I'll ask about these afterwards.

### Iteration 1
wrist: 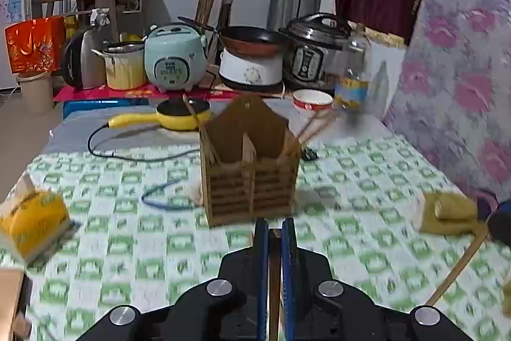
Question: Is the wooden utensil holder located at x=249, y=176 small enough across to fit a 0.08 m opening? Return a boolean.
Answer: false


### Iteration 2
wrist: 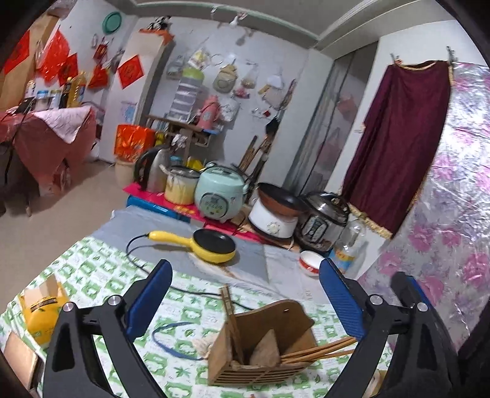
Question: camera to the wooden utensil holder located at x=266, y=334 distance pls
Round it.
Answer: 0.24 m

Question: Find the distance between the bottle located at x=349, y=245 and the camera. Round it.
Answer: 0.70 m

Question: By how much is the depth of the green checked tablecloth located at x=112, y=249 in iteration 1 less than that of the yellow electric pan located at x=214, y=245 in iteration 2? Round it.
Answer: 0.19 m

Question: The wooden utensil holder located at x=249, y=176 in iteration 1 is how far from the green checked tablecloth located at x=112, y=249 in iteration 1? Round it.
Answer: 0.24 m

